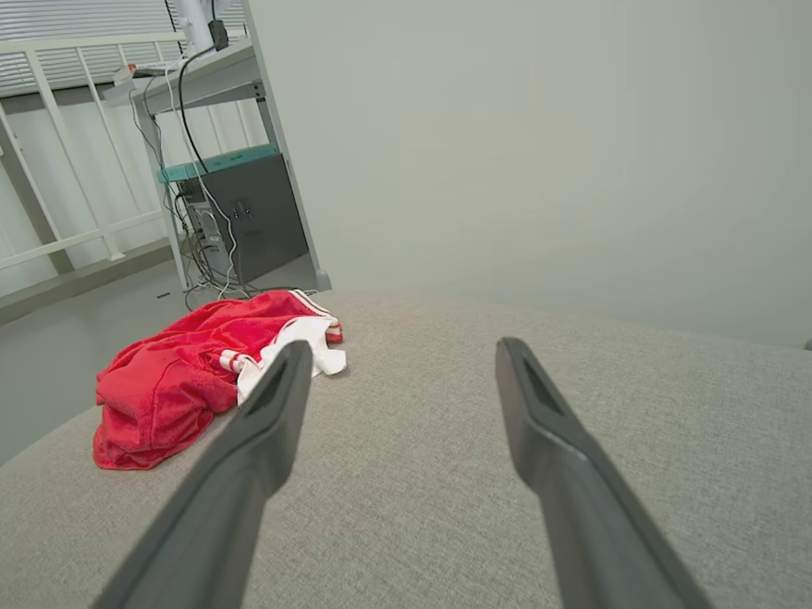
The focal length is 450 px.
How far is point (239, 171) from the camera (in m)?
1.829
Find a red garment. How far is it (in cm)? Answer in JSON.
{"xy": [169, 379], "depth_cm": 34.5}
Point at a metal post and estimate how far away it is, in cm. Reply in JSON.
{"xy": [62, 263], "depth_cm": 219.3}
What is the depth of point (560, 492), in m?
0.071
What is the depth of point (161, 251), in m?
2.494
